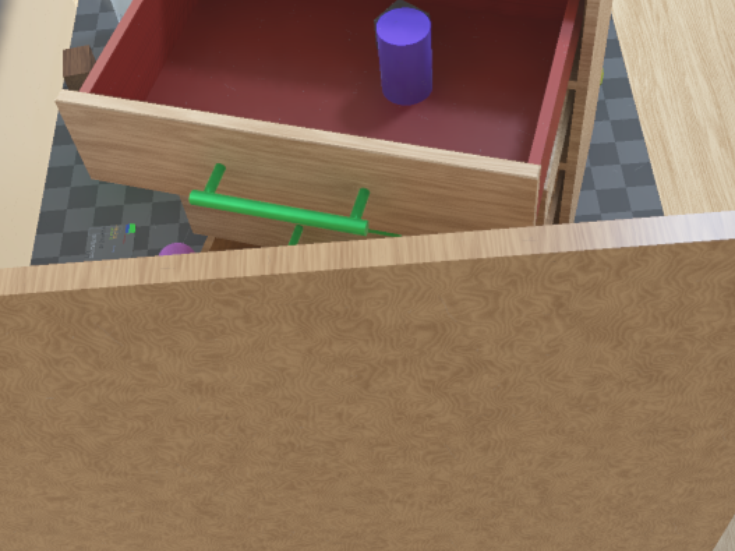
[request] distance camera pixel (636, 32)
A. 88 inches
B. 43 inches
C. 178 inches
[reply] A
[request] I need the actual distance from the cylinder at pixel (405, 56) to the block at pixel (77, 66), not the on-screen one.
A. 6 inches
B. 12 inches
C. 25 inches
D. 3 inches
[reply] C
[request] Pick the farther one: the cylinder at pixel (405, 56) or the block at pixel (77, 66).
A. the cylinder
B. the block
[reply] B
[request] Is pixel (131, 290) or is pixel (184, 240) the farther one from the camera?
A. pixel (184, 240)
B. pixel (131, 290)
[reply] A
[request] How much more distant than pixel (470, 348) is pixel (647, 11)?
A. 62 inches
B. 132 inches
[reply] A
[request] Pixel (622, 145) — depth?
A. 45 inches
B. 171 inches
C. 88 inches
D. 330 inches
[reply] A
